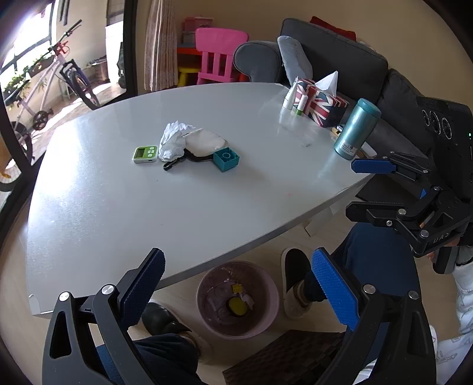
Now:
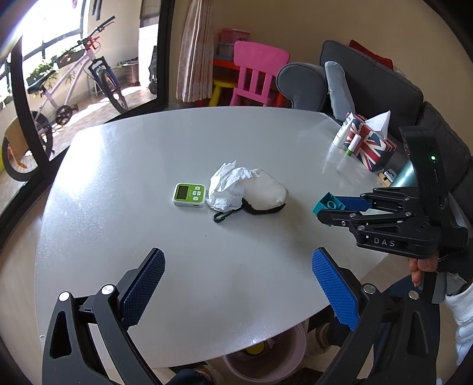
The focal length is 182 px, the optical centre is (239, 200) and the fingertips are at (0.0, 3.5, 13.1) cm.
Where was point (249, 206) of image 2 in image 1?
[191, 154]
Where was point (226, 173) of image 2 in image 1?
[170, 130]
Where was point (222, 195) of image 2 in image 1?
[167, 147]
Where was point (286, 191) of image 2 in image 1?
[225, 141]
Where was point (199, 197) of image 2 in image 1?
[153, 154]
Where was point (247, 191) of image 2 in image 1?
[189, 143]
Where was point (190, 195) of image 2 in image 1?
[146, 153]
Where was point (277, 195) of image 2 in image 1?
[216, 144]
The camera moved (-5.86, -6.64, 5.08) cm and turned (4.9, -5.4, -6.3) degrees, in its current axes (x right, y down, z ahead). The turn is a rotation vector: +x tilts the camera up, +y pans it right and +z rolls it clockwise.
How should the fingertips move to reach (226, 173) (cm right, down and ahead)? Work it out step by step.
Match in image 1: (170, 130)
Lens distortion: too large to triangulate
Estimated depth ≈ 23.0 cm
Right of the camera = (x - centre x) × depth / focal length = (226 - 239) × 23.0 / 182 = -1.6 cm
Down from the camera = (y - centre y) × depth / focal length = (173 - 200) × 23.0 / 182 = -3.4 cm
From the fingertips = (right, down, depth) - fingertips = (-1.6, -3.4, 23.0) - (0.0, 3.5, 13.1) = (-1.6, -6.9, 9.9) cm
Would the fingertips close on that exact spot? no
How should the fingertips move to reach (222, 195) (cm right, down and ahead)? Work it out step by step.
Match in image 1: (167, 147)
Lens distortion: too large to triangulate
Estimated depth ≈ 23.9 cm
Right of the camera = (x - centre x) × depth / focal length = (222 - 239) × 23.9 / 182 = -2.2 cm
Down from the camera = (y - centre y) × depth / focal length = (195 - 200) × 23.9 / 182 = -0.7 cm
From the fingertips = (right, down, depth) - fingertips = (-2.2, -0.7, 23.9) - (0.0, 3.5, 13.1) = (-2.2, -4.2, 10.8) cm
Would the fingertips close on that exact spot? no
